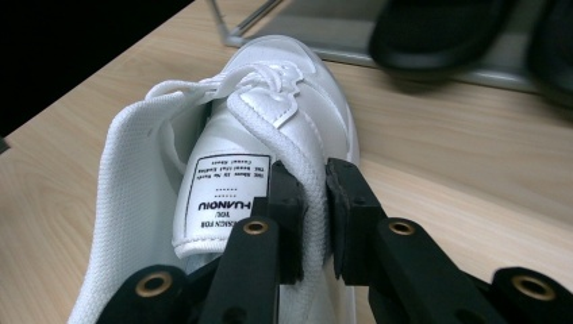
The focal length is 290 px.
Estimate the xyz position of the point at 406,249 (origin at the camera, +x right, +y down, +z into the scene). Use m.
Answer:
(0.025, 0.019, 0.062)

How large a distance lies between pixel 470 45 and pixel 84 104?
40.7 cm

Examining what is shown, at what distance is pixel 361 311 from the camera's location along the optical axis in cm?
13.8

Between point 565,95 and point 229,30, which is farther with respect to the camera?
point 229,30

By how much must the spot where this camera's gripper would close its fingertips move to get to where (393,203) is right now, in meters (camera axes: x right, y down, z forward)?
(0.057, 0.019, 0.066)

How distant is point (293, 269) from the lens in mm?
76

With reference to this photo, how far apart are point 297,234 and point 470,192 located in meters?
0.142

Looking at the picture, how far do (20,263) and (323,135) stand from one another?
0.250 meters

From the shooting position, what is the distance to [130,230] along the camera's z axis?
86 mm

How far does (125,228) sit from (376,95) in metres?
0.210

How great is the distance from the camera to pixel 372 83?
25.1 cm

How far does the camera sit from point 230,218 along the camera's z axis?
92mm

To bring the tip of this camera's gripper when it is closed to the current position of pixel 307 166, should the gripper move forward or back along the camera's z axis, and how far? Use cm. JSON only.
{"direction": "back", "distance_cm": 2.0}

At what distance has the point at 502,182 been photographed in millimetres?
169

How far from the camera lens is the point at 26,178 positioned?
29.2 cm

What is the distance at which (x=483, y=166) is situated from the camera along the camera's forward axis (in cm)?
17.8

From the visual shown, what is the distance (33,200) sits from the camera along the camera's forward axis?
0.267 m

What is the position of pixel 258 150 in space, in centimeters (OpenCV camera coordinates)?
(-1.0, -0.4, 11.3)

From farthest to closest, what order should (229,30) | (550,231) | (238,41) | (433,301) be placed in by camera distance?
(229,30) > (238,41) > (550,231) > (433,301)

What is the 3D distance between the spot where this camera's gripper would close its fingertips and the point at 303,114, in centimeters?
3.1

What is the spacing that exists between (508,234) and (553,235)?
0.062 ft

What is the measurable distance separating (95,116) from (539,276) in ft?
1.290

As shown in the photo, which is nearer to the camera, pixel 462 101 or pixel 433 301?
pixel 433 301

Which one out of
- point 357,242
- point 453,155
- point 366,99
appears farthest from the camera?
point 366,99

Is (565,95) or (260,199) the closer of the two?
(260,199)

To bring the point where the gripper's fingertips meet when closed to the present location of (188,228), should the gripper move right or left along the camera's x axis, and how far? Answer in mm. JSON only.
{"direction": "left", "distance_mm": 39}

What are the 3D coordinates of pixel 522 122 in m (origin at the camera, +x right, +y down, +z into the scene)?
(0.154, -0.026, 0.191)
